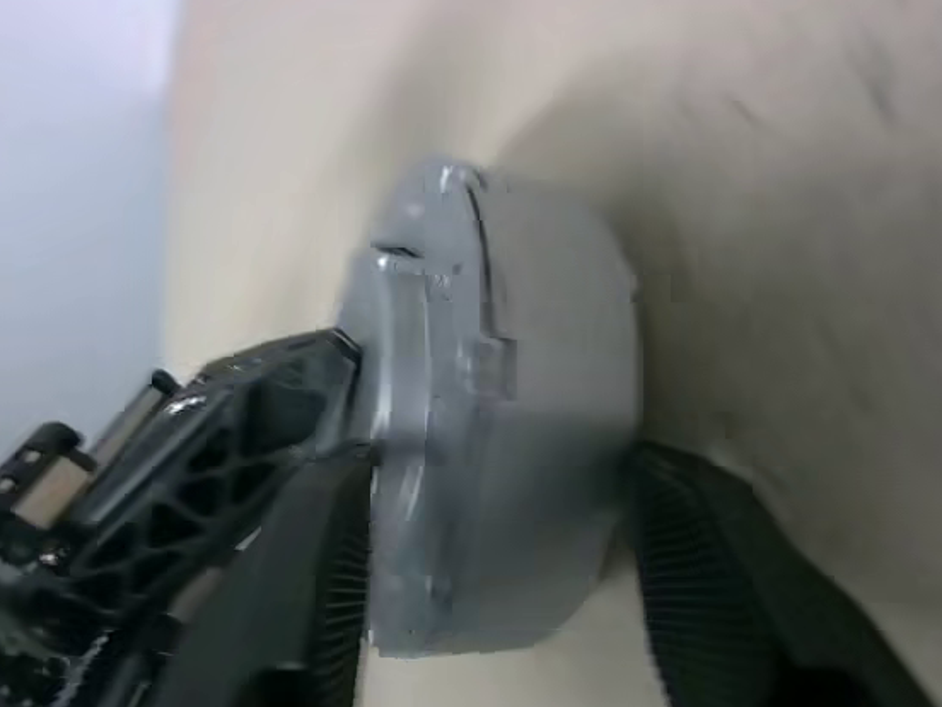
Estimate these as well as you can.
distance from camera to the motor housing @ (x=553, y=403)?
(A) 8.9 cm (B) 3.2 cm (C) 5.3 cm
(A) 8.9 cm

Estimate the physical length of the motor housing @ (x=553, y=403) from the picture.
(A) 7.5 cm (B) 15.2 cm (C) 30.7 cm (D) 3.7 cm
(A) 7.5 cm

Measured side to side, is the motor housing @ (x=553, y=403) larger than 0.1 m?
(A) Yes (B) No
(B) No

